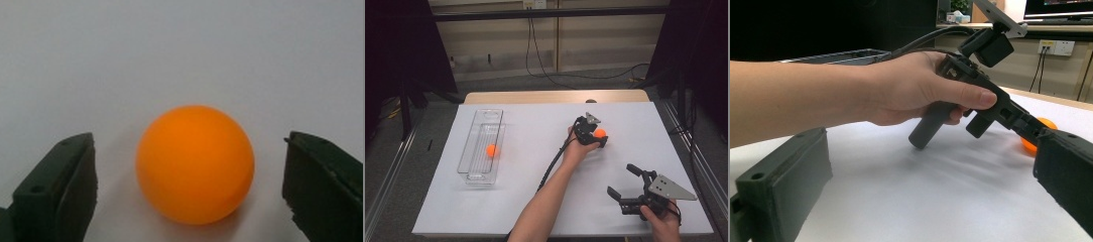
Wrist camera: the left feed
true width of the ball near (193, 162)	3.7 centimetres.
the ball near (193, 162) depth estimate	9.3 centimetres.
